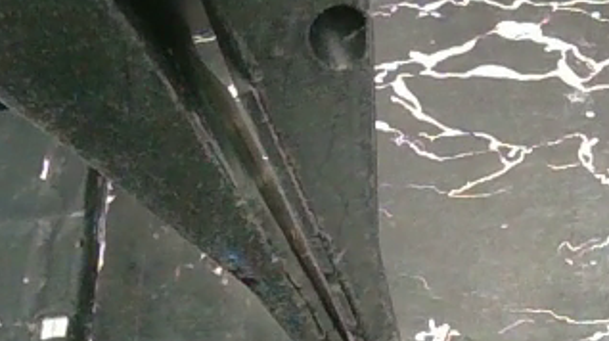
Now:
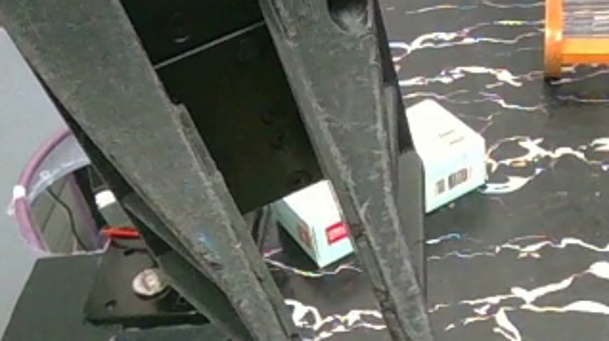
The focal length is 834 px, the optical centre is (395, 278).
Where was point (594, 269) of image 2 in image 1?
[500, 29]
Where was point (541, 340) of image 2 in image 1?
[442, 109]
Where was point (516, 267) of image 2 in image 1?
[414, 28]
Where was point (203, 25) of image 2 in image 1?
moved
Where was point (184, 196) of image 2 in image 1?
moved
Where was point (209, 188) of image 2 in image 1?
moved
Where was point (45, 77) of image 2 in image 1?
moved
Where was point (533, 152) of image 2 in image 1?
out of view
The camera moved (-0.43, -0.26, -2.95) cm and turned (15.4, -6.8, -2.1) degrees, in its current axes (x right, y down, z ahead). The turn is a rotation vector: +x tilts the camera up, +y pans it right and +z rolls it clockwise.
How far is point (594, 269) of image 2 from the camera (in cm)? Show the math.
Match in image 1: (500, 29)
Lens distortion: small
Without the rotation = (500, 29) rotated by (-15.4, 6.8, 2.1) degrees = (601, 263)
Disparity in x = 601 - 594 = 7 px, too small to triangulate
Depth: about 42.6 cm
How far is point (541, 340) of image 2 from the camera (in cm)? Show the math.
Match in image 1: (442, 109)
Lens distortion: small
Without the rotation = (442, 109) rotated by (-15.4, 6.8, 2.1) degrees = (543, 339)
Disparity in x = 543 - 541 = 2 px, too small to triangulate
Depth: about 39.6 cm
